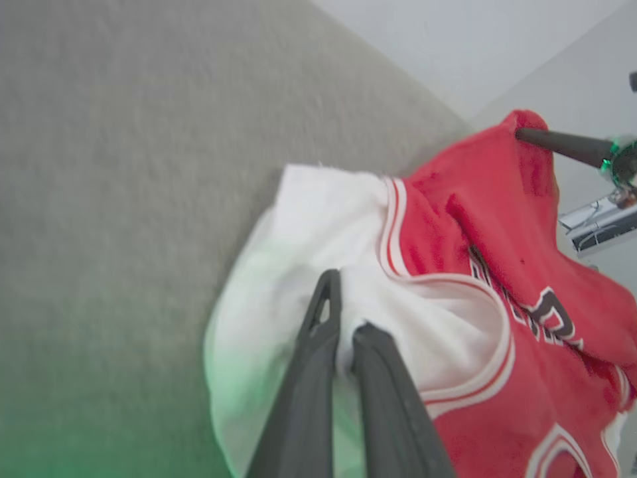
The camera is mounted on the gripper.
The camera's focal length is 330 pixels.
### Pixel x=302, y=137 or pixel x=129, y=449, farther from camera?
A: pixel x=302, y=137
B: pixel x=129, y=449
A

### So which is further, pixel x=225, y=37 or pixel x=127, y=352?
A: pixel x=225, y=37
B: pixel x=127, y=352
A

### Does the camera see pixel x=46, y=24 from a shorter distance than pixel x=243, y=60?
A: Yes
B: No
A

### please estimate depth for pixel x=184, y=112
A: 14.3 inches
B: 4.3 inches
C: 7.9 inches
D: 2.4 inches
B

